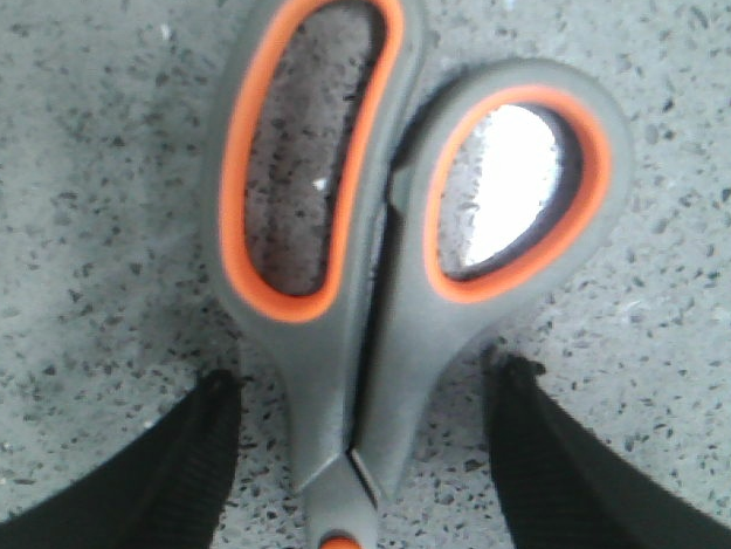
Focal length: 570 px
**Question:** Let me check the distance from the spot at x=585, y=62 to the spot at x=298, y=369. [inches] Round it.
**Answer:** Approx. 3 in.

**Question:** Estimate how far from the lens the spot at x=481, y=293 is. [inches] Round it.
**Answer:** Approx. 5 in.

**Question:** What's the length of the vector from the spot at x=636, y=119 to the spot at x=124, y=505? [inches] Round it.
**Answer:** Approx. 4 in.

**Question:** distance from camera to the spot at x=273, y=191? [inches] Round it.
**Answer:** Approx. 5 in.

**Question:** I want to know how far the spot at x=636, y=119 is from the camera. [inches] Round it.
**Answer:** Approx. 4 in.

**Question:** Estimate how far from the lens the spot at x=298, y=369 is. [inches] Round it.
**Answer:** Approx. 5 in.

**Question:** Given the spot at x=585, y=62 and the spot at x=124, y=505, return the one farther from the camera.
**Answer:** The spot at x=585, y=62.

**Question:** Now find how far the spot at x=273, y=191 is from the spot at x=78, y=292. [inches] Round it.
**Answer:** Approx. 2 in.

